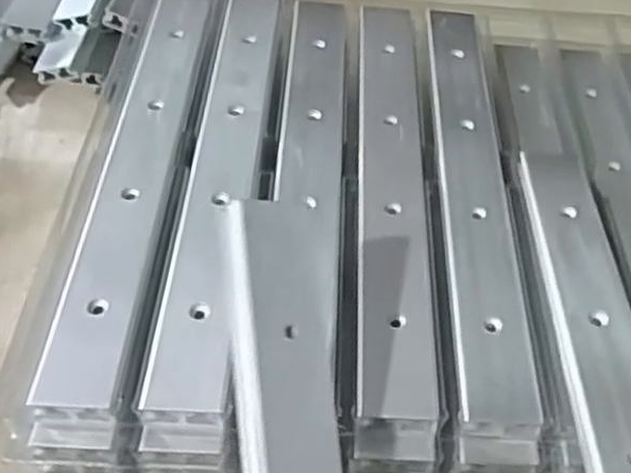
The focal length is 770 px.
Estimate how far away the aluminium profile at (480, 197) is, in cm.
36.6
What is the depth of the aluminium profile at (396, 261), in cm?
36.3
